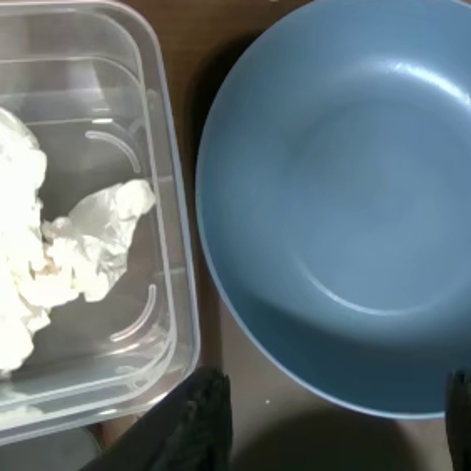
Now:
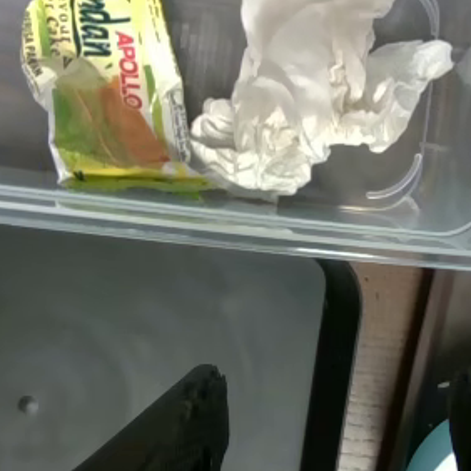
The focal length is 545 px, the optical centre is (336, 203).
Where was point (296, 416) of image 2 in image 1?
out of view
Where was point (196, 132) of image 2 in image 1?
out of view
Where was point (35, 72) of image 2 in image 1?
out of view
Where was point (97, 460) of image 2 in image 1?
on the gripper
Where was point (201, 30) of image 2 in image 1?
out of view
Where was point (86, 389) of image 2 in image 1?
out of view
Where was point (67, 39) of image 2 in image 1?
out of view
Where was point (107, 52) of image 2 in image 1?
out of view
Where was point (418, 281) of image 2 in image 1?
hidden
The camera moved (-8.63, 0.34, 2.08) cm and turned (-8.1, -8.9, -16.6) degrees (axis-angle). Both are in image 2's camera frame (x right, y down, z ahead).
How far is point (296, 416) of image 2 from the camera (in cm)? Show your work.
Match in image 1: out of view, so can't triangulate
Estimated depth ≈ 25.2 cm
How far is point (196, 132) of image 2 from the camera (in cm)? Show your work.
Match in image 1: out of view, so can't triangulate
Estimated depth ≈ 22.7 cm
